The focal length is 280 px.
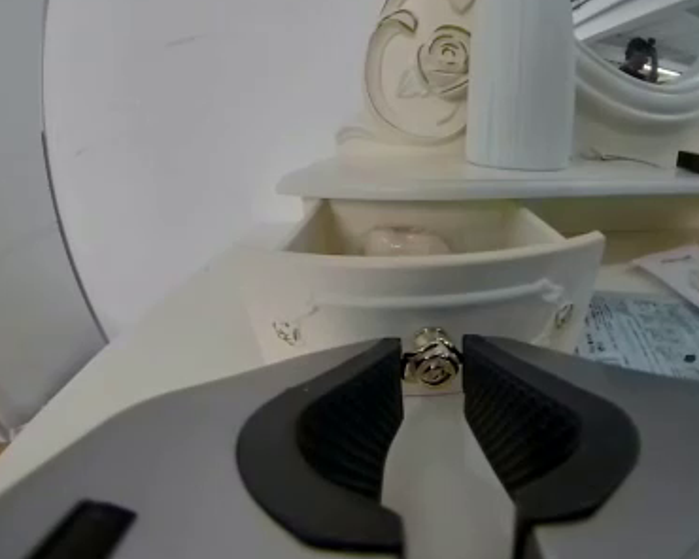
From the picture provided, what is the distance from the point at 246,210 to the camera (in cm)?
36.7

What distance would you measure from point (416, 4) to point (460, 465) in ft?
1.145

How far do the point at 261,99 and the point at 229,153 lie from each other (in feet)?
0.268

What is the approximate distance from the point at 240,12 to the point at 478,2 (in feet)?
0.919

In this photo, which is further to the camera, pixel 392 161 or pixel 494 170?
pixel 392 161

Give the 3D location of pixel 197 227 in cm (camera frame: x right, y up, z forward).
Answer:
(-22.0, 6.5, 40.4)

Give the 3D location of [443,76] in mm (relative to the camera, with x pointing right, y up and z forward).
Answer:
(77, 184, 205)

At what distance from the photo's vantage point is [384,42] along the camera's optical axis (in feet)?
0.695

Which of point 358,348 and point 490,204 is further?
point 490,204

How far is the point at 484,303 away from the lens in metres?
0.108

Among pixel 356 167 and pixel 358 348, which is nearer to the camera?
pixel 358 348

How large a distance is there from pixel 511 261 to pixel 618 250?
23.1cm

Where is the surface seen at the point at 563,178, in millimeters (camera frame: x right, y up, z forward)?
(140, 62, 144)

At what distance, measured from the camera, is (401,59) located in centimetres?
21.7

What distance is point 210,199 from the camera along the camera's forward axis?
14.85 inches

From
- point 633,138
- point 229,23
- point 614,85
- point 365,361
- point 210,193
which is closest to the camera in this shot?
point 365,361

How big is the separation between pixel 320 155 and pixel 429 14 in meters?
0.192

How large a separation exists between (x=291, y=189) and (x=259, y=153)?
18.0cm

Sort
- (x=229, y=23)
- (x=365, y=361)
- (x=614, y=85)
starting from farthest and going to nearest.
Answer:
(x=229, y=23) > (x=614, y=85) > (x=365, y=361)

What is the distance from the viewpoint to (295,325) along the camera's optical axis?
4.82 inches

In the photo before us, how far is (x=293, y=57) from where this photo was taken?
0.261 m

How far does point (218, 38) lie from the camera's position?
27.2cm

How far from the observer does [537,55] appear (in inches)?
4.85
